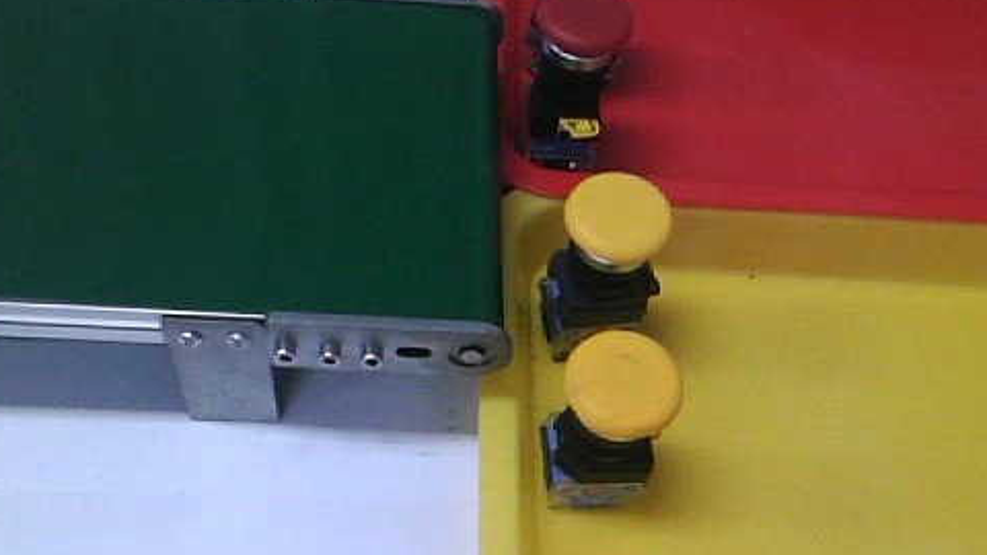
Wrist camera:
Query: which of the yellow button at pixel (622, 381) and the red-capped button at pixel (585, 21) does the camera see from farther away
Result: The red-capped button is the more distant one.
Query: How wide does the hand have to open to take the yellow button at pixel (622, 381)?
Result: Approximately 3.6 cm.
